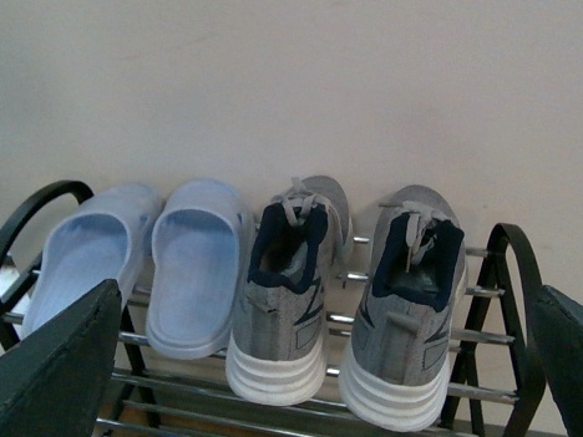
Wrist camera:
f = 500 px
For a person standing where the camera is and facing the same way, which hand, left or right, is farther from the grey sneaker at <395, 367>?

left

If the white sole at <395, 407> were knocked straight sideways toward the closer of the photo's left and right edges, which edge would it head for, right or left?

right

